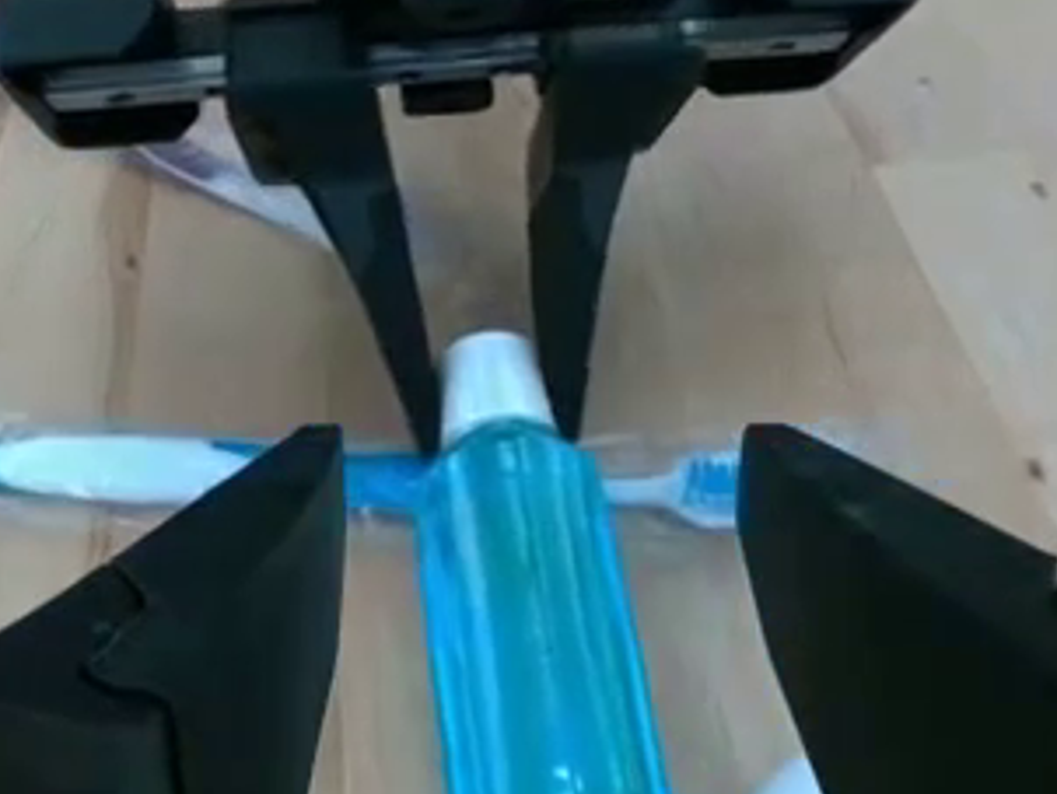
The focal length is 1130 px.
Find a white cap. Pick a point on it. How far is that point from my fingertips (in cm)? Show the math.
Where the fingertips would meet: at (541, 466), depth ≈ 10.9 cm
White cap: at (491, 386), depth ≈ 21.5 cm
Ahead = object depth − fingertip depth = 21.5 − 10.9 = 10.6 cm
Right of the fingertips ≈ 0.1 cm
Down from the fingertips ≈ 0.3 cm
Straight-line distance = √(ahead² + right² + down²) = √(10.6² + 0.1² + 0.3²) = 10.6 cm
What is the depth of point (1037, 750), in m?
0.062
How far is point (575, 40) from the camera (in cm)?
21.6
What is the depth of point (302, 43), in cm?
21.7
